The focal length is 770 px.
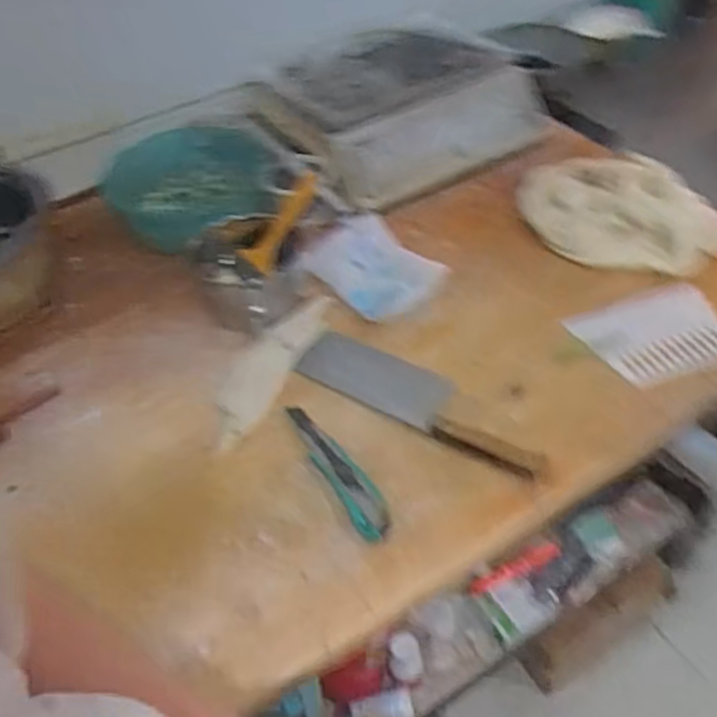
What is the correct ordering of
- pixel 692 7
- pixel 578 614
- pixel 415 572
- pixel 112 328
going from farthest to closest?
pixel 692 7, pixel 578 614, pixel 112 328, pixel 415 572

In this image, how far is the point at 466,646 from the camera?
3.550 ft

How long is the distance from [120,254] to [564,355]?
599 millimetres

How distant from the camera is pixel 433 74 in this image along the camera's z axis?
1143mm

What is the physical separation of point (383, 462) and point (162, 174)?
643mm

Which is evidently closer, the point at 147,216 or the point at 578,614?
the point at 147,216

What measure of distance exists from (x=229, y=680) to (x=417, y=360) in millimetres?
396

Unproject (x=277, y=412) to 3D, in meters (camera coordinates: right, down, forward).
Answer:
(-0.084, 0.056, 0.801)

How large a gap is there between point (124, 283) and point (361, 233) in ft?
1.04

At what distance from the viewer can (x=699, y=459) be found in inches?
41.81

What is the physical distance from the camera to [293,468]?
757 mm

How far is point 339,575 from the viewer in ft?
2.21

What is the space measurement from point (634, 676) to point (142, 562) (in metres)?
1.69

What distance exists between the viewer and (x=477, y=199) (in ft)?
3.48

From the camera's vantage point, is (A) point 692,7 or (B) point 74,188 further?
(A) point 692,7

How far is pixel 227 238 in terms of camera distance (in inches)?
39.19

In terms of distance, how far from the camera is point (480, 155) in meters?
1.12

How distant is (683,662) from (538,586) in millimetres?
932

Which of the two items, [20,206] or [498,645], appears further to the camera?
[498,645]

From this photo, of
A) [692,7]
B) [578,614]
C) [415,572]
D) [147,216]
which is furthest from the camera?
[692,7]

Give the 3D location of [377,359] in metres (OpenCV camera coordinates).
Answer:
(0.021, 0.001, 0.863)

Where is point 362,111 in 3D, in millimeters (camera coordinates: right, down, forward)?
(5, -347, 1081)

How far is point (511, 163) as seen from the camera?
1.12 m
